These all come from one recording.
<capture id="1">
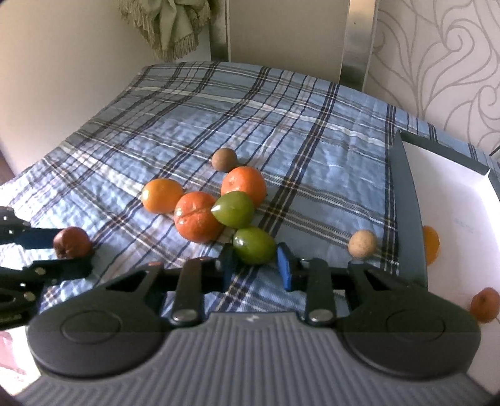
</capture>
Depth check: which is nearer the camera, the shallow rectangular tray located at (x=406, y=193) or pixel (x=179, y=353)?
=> Pixel (x=179, y=353).
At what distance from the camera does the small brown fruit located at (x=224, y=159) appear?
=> 9.0 inches.
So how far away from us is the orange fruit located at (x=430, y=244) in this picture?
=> 5.4 inches.
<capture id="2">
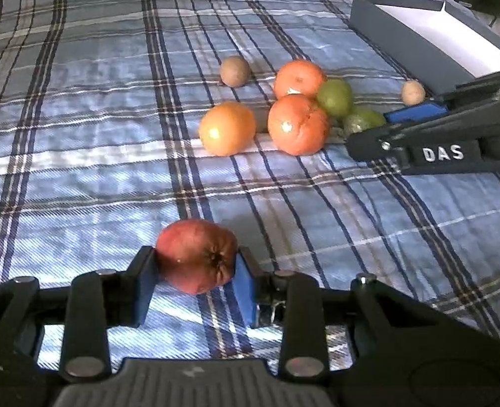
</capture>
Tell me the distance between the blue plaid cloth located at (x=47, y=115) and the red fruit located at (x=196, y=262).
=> 7.2 inches.
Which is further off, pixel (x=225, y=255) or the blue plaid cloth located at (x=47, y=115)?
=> The blue plaid cloth located at (x=47, y=115).
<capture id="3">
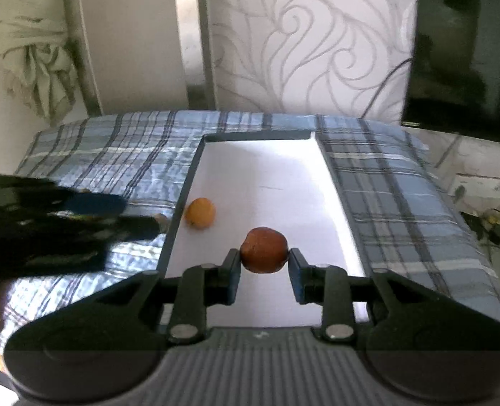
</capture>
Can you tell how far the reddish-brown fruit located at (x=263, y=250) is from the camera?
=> 5.4 inches.
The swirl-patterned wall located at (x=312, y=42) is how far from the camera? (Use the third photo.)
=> 20.3 inches.
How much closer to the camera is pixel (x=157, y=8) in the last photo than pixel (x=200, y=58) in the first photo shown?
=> 3.5 inches.
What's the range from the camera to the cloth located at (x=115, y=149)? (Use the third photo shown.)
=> 18.5 inches.
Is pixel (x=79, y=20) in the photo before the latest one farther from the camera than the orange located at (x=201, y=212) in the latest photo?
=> Yes.
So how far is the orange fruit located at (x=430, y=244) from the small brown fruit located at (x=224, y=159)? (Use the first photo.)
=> 8.0 inches.
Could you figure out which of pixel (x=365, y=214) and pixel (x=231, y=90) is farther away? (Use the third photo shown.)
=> Pixel (x=231, y=90).
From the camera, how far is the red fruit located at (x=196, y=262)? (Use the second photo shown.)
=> 5.5 inches.
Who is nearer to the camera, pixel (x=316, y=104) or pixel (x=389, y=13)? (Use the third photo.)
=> Pixel (x=389, y=13).
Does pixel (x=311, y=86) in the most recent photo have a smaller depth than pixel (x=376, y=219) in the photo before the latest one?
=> No.
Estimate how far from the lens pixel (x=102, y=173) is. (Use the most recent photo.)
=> 16.3 inches.
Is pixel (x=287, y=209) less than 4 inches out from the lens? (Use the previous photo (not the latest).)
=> No.
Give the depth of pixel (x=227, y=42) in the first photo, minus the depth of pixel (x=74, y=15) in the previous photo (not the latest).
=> 5.8 inches.
